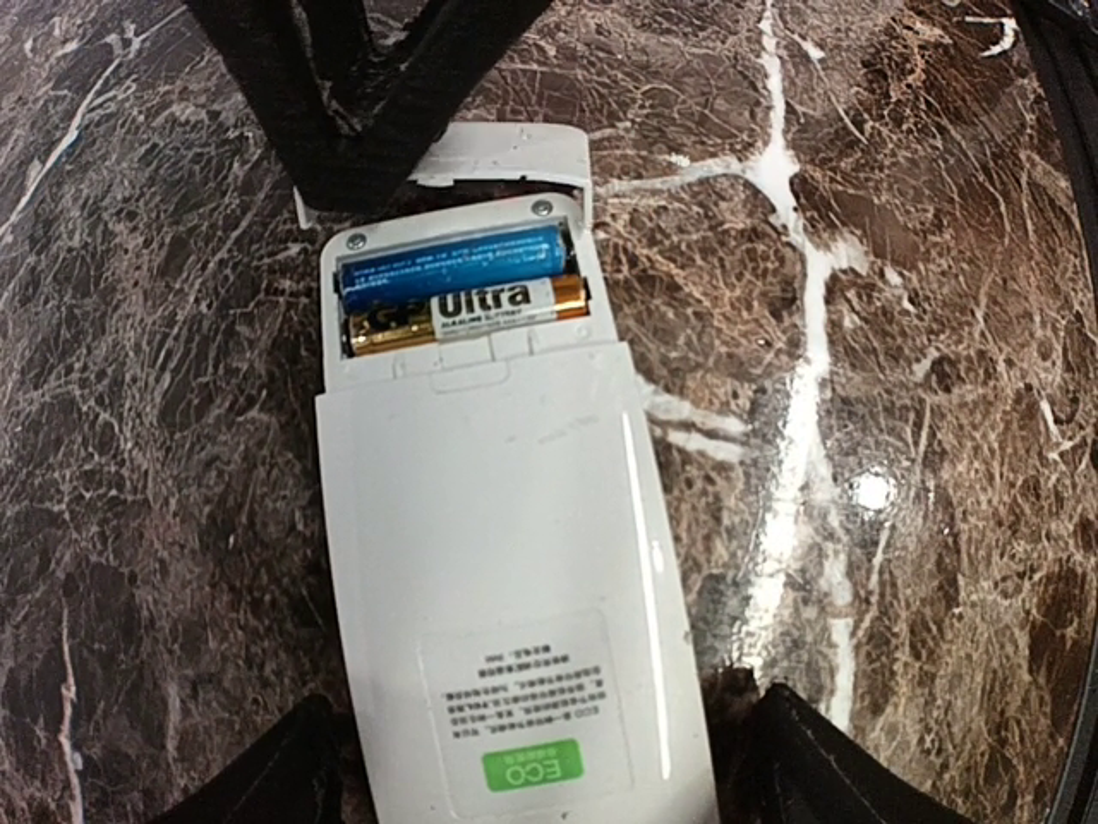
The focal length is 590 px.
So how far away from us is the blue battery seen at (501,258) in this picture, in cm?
Close to 10.4 centimetres.
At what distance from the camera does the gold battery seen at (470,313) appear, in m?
Its depth is about 0.101 metres.
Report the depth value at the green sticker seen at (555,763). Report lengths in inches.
The depth is 3.1 inches.
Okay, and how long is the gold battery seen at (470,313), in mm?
43 millimetres, roughly.
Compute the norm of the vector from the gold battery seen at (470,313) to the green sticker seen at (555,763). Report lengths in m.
Estimated: 0.075 metres.
